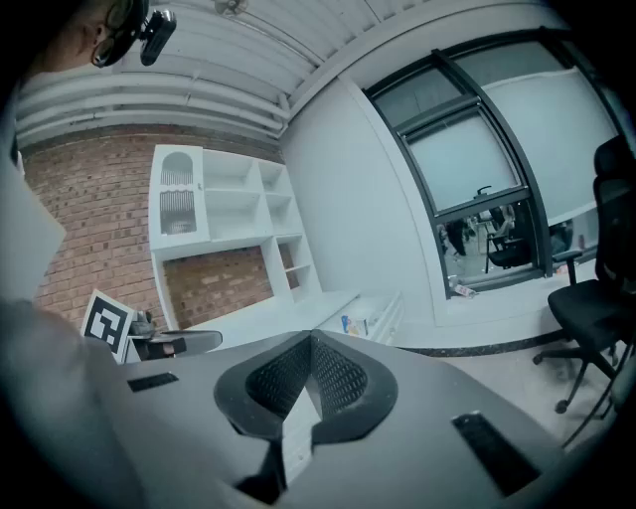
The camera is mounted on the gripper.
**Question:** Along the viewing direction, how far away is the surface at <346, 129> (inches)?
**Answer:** 42.1in

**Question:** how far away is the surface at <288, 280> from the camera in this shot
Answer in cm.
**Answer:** 134.1cm

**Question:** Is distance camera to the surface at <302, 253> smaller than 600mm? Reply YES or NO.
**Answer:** NO

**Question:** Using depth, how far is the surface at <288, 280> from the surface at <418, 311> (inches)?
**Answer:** 43.6in

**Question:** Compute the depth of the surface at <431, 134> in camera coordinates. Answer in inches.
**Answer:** 35.1in

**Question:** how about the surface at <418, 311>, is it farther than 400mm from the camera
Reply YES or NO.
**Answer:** YES

